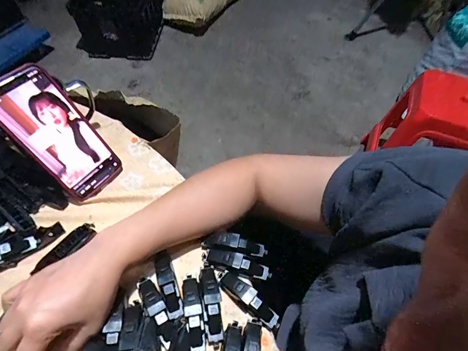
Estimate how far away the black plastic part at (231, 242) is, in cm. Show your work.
Opposite edges: (204, 239), (267, 252)
Real size ≈ 7.7 cm
Apparent size = sqrt((267 - 204)^2 + (252 - 239)^2) = 64 px
Focal length ≈ 290 px
Depth = focal length * real size / apparent size = 290 * 7.7 / 64 = 34.9 cm
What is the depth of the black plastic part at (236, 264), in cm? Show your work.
Opposite edges: (203, 253), (270, 274)
Real size ≈ 8.2 cm
Apparent size = sqrt((270 - 203)^2 + (274 - 253)^2) = 70 px
Depth = focal length * real size / apparent size = 290 * 8.2 / 70 = 34.0 cm
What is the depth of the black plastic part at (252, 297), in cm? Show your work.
Opposite edges: (221, 272), (277, 325)
Real size ≈ 8.4 cm
Apparent size = sqrt((277 - 221)^2 + (325 - 272)^2) = 77 px
Depth = focal length * real size / apparent size = 290 * 8.4 / 77 = 31.6 cm
